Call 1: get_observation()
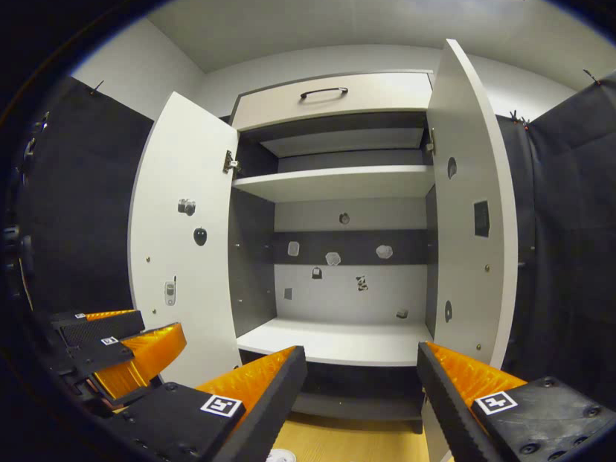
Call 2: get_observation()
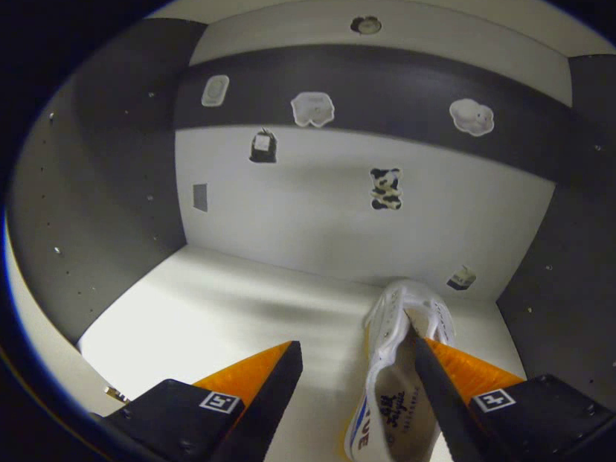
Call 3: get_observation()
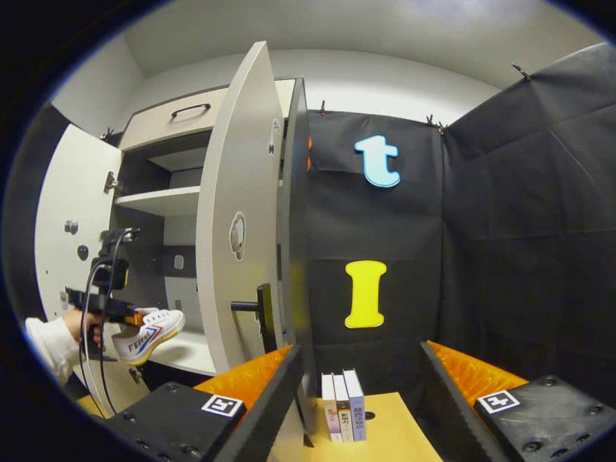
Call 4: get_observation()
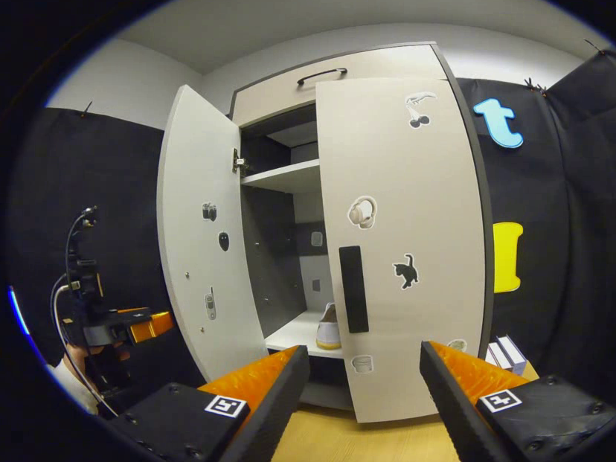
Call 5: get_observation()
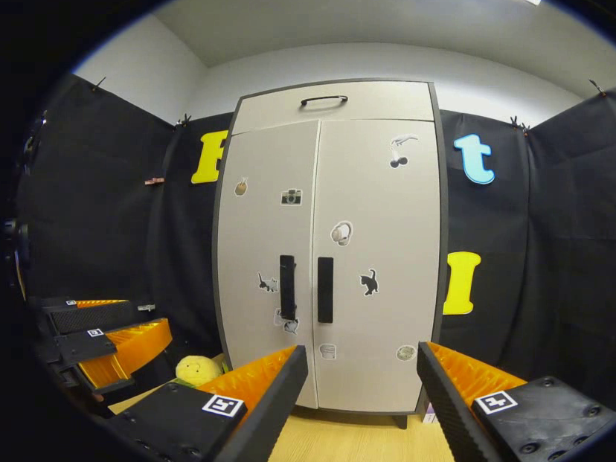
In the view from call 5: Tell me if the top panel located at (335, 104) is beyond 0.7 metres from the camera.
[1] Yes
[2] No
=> [2]
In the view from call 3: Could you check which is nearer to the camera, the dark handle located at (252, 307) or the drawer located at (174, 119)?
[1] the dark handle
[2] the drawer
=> [1]
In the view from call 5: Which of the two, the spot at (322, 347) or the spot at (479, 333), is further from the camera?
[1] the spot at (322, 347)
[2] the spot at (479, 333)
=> [2]
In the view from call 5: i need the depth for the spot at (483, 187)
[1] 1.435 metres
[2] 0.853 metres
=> [2]
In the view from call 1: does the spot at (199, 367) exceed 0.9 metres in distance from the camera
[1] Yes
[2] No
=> [2]
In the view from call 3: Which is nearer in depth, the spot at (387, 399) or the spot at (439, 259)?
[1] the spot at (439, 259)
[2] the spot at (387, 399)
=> [2]
